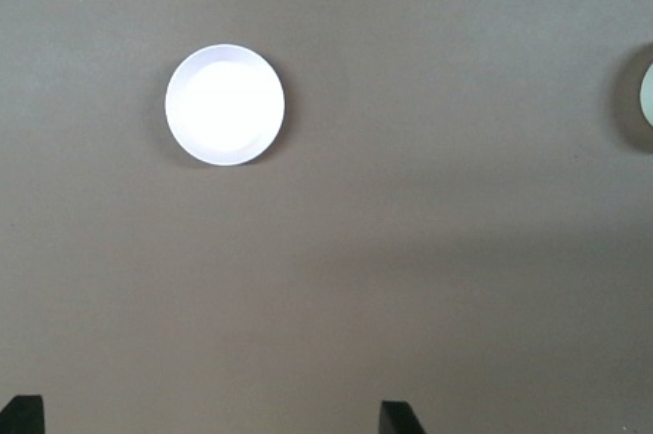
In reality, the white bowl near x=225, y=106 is 12.1 centimetres wide.
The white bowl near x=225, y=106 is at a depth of 60.3 centimetres.
